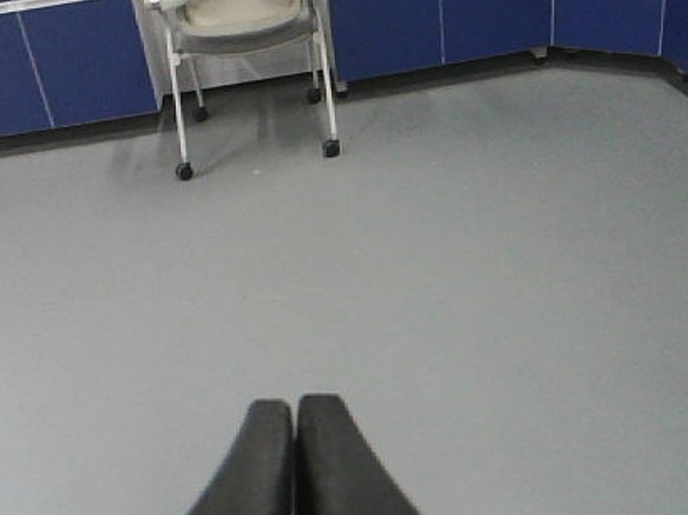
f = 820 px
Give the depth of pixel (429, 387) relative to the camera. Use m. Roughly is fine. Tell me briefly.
Pixel (429, 387) is at a depth of 1.61 m.
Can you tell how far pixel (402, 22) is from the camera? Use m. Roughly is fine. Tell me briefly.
Pixel (402, 22) is at a depth of 2.87 m.
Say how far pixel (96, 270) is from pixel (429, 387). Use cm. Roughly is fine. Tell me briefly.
Straight-line distance, pixel (96, 270) to pixel (429, 387): 100 cm.
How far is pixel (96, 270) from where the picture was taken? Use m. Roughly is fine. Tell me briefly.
In camera coordinates, pixel (96, 270) has a depth of 2.14 m.
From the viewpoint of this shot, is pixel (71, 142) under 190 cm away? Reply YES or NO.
NO
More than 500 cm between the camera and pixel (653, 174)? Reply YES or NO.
NO
